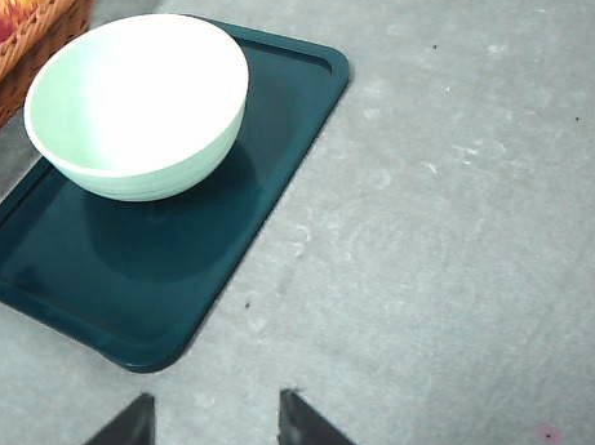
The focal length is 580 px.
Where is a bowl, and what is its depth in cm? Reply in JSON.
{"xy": [133, 110], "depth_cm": 39.1}
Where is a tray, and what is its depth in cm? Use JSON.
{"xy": [124, 277], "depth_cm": 34.4}
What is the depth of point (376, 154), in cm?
37.2
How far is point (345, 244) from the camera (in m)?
0.340
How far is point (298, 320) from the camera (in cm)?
31.9
